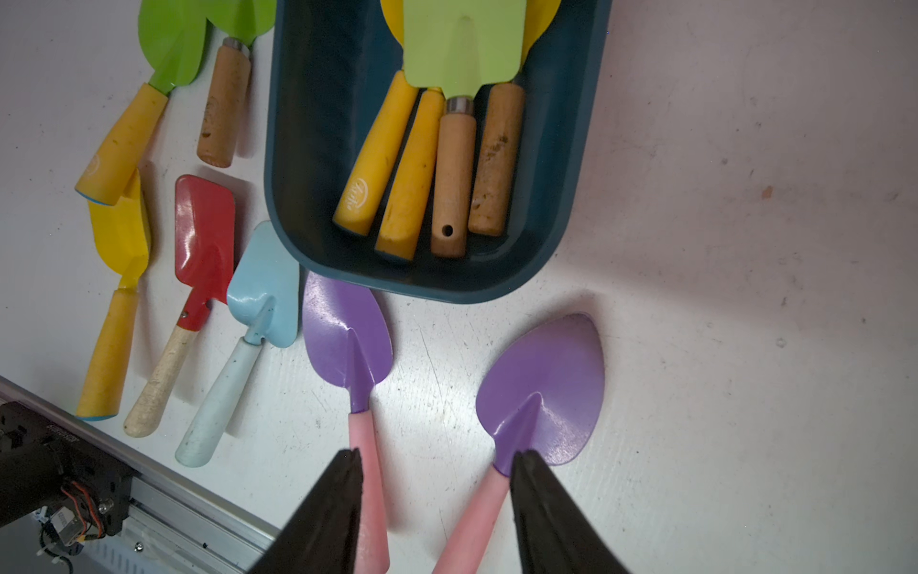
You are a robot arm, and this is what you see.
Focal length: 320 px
Out of the lime-green shovel seen at (170, 20) and the purple shovel seen at (540, 393), the one positioned closer to the gripper's fingertips is the purple shovel.
In this photo, the way the lime-green shovel seen at (170, 20) must go, left or right, to reach the purple-bladed shovel seen at (345, 331) is right.
